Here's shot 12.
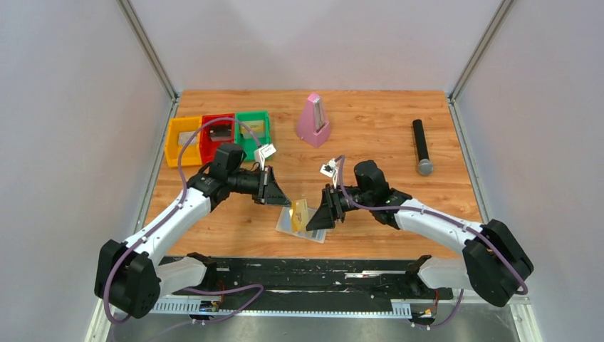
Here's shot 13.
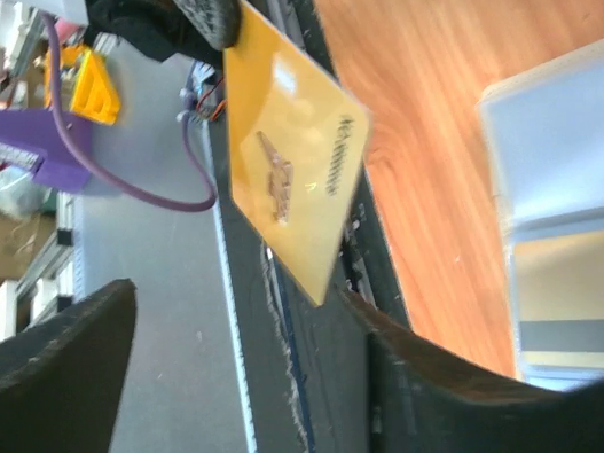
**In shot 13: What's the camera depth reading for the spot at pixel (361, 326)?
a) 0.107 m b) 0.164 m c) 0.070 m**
a) 0.107 m

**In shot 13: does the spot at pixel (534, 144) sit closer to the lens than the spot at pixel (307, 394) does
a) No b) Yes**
b) Yes

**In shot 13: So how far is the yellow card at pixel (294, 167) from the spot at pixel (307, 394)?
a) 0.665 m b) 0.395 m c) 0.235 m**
c) 0.235 m

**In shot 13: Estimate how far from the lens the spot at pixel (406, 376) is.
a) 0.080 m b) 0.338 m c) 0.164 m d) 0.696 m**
a) 0.080 m

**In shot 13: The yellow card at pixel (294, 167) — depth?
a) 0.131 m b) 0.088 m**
a) 0.131 m

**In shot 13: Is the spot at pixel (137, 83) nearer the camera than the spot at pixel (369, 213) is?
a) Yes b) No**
b) No

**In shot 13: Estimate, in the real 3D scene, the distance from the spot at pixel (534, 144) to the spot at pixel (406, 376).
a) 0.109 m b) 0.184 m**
b) 0.184 m

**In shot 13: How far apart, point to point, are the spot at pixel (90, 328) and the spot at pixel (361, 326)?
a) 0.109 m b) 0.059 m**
b) 0.059 m

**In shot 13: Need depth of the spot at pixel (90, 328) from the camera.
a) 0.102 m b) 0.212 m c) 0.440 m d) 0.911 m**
a) 0.102 m

